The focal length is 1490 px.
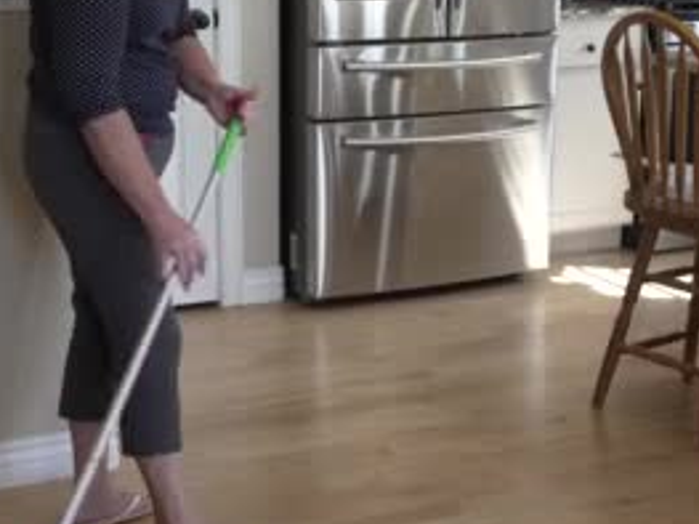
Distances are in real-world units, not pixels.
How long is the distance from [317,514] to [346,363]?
1015 millimetres

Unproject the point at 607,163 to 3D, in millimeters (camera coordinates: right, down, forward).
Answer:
(909, -346, 5255)

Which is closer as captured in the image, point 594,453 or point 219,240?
point 594,453

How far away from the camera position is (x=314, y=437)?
11.6 feet

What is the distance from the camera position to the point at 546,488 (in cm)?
326

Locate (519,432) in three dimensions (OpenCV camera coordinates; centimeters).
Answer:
(41, 41, 359)

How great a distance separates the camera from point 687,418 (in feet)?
12.1

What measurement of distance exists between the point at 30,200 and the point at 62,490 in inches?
24.8

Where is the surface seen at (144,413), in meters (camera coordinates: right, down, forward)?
(-0.37, 0.28, 2.72)

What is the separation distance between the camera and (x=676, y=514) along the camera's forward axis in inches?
123

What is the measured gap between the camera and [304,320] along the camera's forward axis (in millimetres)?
4506

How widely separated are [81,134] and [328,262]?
6.75ft

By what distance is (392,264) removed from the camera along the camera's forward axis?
15.3ft

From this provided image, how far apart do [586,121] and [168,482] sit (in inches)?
109

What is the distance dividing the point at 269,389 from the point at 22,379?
0.89 m

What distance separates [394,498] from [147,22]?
1206 mm

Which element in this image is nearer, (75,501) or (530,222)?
(75,501)

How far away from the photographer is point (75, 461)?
303 centimetres

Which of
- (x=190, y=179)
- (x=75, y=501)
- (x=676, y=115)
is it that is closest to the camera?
(x=75, y=501)

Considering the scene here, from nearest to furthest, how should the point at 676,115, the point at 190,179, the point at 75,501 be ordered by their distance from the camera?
1. the point at 75,501
2. the point at 676,115
3. the point at 190,179

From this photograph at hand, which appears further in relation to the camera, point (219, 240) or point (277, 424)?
point (219, 240)

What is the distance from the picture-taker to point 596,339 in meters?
4.32

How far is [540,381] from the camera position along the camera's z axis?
3952mm
